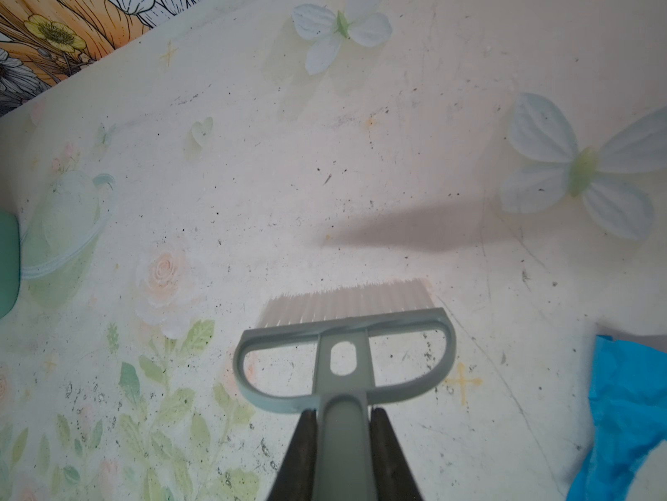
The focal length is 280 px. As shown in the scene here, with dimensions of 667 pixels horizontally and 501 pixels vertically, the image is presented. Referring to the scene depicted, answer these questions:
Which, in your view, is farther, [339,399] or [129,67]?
[129,67]

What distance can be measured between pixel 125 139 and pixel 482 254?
46.5 cm

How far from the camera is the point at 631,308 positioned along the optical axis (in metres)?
0.161

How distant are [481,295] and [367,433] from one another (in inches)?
6.09

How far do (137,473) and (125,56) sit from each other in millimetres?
513

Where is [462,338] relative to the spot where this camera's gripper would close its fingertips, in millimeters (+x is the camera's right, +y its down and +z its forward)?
(90, 4, 103)

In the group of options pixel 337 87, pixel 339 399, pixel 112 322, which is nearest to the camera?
pixel 339 399

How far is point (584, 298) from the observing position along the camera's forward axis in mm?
171

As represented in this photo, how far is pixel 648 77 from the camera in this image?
17.6 centimetres

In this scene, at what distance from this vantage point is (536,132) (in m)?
0.197

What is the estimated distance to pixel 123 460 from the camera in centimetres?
31.5

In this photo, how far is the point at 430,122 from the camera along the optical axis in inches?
9.02

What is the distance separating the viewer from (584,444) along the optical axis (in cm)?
15.9

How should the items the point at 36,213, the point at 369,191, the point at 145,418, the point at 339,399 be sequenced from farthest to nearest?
1. the point at 36,213
2. the point at 145,418
3. the point at 369,191
4. the point at 339,399

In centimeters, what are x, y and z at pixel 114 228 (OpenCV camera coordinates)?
(-28.9, -2.6, 38.4)

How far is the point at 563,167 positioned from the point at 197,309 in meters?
0.341

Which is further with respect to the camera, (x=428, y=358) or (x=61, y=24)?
(x=61, y=24)

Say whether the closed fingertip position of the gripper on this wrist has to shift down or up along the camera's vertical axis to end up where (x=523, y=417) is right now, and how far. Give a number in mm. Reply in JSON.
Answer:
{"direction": "down", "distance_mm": 47}

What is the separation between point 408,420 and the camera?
0.201 meters

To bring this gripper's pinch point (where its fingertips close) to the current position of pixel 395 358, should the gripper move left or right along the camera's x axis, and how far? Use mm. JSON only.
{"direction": "right", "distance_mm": 46}

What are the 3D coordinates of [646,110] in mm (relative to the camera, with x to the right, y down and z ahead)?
(197, -82, 173)

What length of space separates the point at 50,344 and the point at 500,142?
59.6cm

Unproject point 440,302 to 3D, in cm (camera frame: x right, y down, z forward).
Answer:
(8.0, 3.7, 20.4)

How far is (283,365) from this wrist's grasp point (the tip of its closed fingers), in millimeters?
171

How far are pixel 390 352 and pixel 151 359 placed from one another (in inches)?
10.82

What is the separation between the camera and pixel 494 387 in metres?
0.182

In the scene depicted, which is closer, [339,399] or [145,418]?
[339,399]
